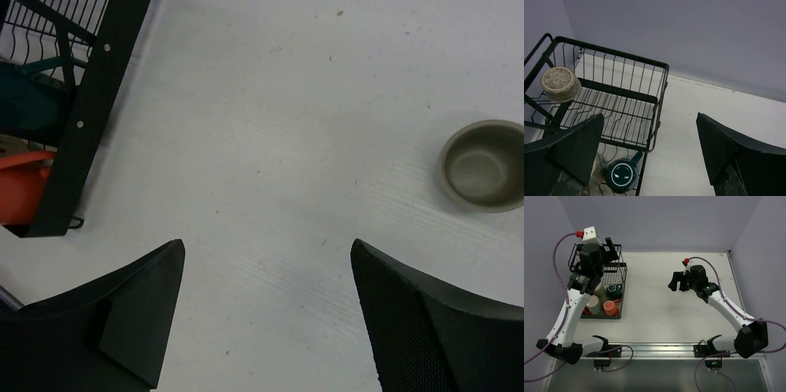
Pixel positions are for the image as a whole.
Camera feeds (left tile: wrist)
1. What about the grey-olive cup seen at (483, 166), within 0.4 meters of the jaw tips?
Yes.
